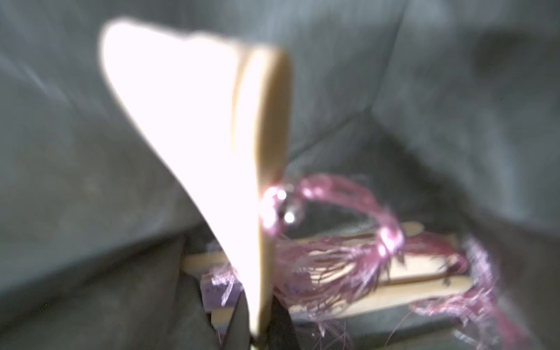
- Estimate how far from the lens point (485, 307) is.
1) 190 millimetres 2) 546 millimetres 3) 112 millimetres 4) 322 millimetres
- 1
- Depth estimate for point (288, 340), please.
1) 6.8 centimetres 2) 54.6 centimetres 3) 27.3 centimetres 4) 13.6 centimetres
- 1
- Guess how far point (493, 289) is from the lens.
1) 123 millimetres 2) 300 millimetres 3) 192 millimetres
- 3
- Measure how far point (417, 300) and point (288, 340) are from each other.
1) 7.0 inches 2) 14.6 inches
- 1
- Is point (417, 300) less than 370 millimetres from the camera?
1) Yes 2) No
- 1
